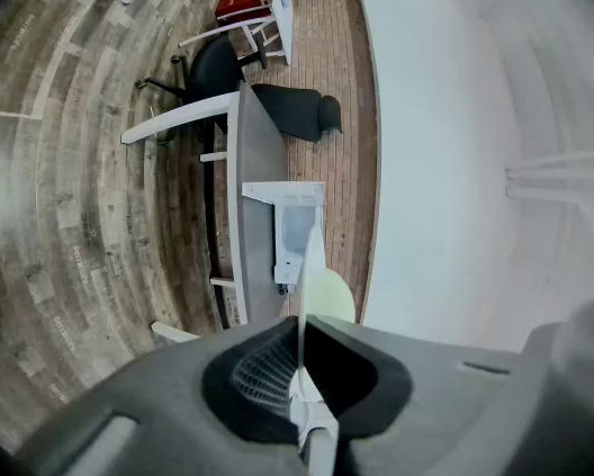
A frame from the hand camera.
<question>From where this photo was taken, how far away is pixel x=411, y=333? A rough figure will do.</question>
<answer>about 53 inches</answer>
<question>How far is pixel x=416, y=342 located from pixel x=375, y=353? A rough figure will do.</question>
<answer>about 1 inch</answer>
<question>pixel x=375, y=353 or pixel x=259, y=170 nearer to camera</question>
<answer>pixel x=375, y=353</answer>
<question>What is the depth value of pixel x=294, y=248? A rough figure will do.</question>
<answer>about 39 inches</answer>
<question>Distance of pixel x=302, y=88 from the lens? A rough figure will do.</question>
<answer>about 44 inches</answer>
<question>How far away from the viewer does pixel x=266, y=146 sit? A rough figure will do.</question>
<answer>about 29 inches</answer>
